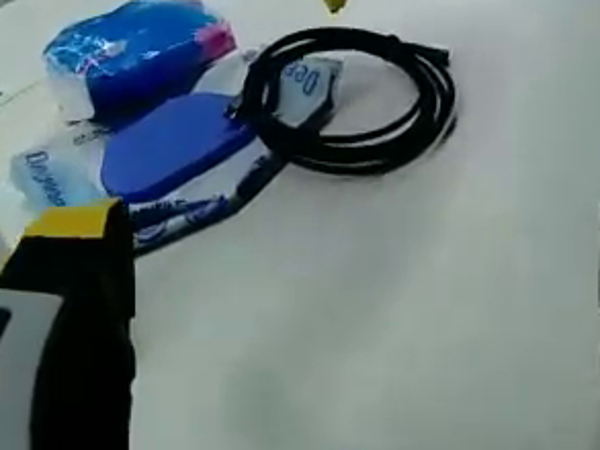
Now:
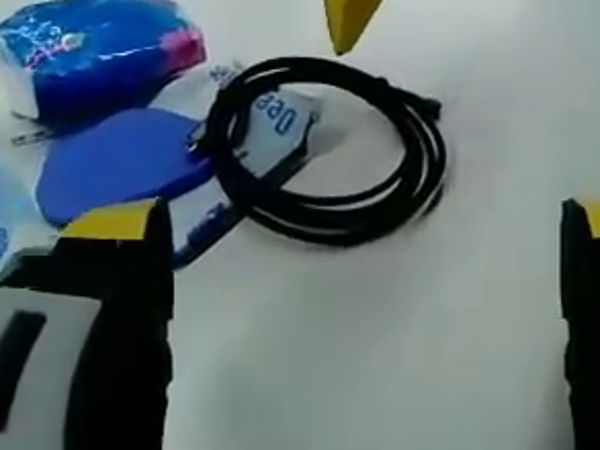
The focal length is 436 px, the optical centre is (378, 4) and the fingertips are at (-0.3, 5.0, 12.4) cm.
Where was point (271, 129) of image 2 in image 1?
[299, 91]
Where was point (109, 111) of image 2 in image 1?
[157, 102]
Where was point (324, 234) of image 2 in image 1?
[358, 166]
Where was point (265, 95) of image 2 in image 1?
[291, 64]
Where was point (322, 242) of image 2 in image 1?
[356, 174]
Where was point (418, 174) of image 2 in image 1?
[434, 107]
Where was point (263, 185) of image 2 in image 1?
[301, 134]
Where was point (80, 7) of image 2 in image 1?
[118, 18]
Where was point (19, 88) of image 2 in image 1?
[73, 96]
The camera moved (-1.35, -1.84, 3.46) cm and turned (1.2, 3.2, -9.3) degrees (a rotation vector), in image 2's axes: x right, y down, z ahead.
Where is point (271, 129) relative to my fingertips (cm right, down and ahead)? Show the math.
Same point in image 1: (299, 91)
Lens distortion: too large to triangulate
Estimated depth ≈ 22.9 cm
Right of the camera ≈ -5.9 cm
Down from the camera ≈ 6.9 cm
From the fingertips = (right, down, depth) - fingertips = (-5.9, 6.9, 22.9) - (-0.3, 5.0, 12.4) = (-5.6, 1.9, 10.5) cm
Would the fingertips close on that exact spot? no
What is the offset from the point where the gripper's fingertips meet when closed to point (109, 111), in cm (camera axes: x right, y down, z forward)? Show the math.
Same point in image 1: (157, 102)
Lens distortion: too large to triangulate
Estimated depth ≈ 21.8 cm
Right of the camera ≈ -16.0 cm
Down from the camera ≈ 6.4 cm
From the fingertips = (right, down, depth) - fingertips = (-16.0, 6.4, 21.8) - (-0.3, 5.0, 12.4) = (-15.7, 1.4, 9.4) cm
Would the fingertips close on that exact spot? no
